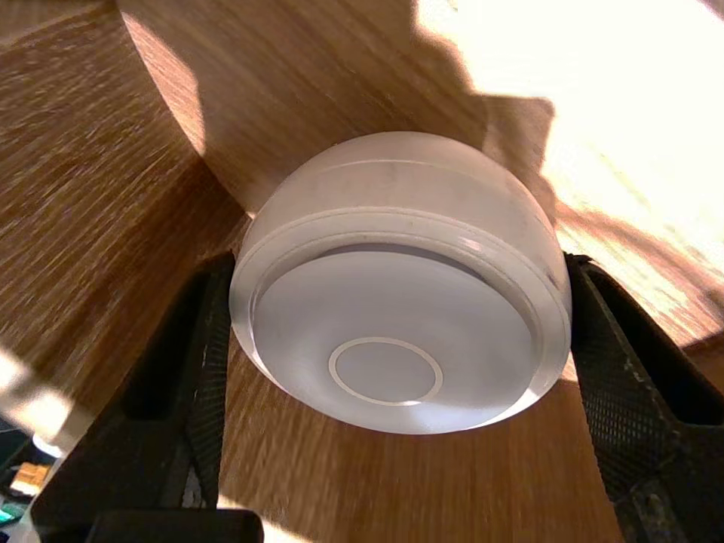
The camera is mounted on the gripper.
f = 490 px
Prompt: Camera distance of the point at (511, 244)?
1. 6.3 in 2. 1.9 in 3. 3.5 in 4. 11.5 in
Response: 3

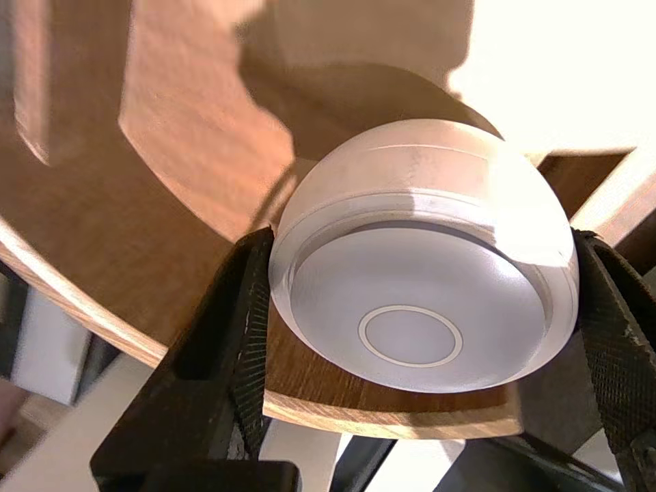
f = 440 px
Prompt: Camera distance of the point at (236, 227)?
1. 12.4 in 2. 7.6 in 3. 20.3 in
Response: 1

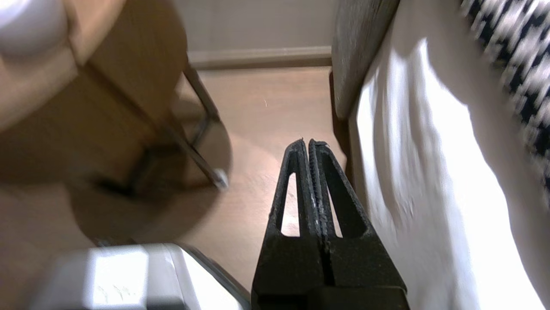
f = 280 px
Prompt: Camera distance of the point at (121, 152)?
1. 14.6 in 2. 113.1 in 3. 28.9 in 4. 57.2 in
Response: 1

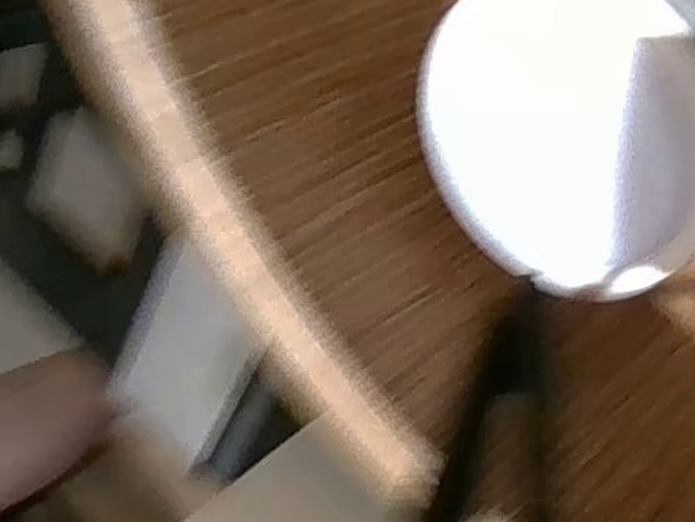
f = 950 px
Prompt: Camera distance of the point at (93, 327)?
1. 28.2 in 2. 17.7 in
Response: 2

